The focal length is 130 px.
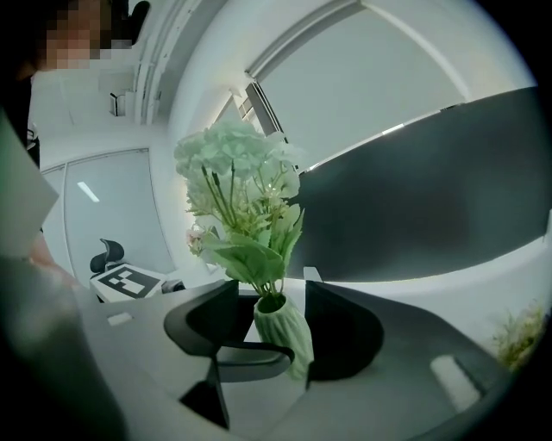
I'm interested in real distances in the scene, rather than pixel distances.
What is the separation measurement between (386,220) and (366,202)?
40 mm

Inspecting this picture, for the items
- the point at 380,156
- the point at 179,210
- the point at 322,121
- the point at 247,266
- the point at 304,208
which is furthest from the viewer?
the point at 179,210

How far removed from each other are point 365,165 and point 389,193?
2.08 inches

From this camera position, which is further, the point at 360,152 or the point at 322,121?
the point at 322,121

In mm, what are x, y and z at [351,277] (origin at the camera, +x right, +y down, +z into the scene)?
(151, 118, 220)

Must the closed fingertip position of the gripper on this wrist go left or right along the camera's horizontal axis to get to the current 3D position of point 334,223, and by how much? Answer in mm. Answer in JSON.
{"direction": "right", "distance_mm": 113}

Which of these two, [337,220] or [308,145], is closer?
[337,220]

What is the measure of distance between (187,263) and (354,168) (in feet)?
5.395

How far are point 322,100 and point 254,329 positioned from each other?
0.703 m

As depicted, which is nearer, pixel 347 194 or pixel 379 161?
pixel 379 161

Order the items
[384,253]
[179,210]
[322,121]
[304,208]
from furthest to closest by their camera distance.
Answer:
1. [179,210]
2. [322,121]
3. [304,208]
4. [384,253]

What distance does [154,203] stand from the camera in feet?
3.816

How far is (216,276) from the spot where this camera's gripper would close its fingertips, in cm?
64.5

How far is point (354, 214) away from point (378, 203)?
4.0 centimetres

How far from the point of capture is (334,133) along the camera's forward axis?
382 mm

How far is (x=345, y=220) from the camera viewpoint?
0.669 feet

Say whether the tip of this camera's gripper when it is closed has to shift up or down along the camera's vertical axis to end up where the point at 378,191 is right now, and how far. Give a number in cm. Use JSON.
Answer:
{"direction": "up", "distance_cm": 9.1}

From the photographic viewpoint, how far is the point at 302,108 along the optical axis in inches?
16.46

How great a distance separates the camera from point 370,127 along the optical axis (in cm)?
30.3

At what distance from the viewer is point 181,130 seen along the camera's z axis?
0.828m

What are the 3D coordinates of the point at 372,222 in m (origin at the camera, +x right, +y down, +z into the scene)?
(0.153, 0.008, 0.175)

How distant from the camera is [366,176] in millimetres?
163

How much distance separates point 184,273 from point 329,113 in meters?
1.288

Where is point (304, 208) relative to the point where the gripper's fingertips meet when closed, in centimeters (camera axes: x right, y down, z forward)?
(6.7, -7.0, 14.1)

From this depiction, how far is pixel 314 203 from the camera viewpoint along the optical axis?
0.234 meters

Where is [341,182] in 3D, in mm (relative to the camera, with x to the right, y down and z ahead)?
(107, -57, 192)

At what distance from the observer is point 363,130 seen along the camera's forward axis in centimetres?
32.0
